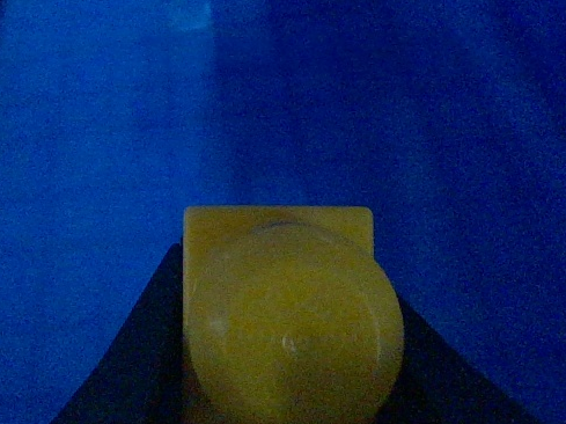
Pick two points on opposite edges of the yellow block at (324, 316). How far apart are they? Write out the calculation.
Physical size ~ 3.1 cm
Edge pixels: (184, 316), (401, 316)
Apparent size = 401 - 184 = 217 px
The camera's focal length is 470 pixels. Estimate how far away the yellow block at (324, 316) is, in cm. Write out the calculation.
Distance = focal length * physical size / apparent size = 470 * 3.1 / 217 = 6.7 cm
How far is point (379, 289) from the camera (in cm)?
6.5
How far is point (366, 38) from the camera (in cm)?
25.8
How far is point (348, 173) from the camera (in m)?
0.222
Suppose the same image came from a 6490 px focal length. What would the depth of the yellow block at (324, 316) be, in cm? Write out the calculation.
Distance = focal length * physical size / apparent size = 6490 * 3.1 / 217 = 92.7 cm
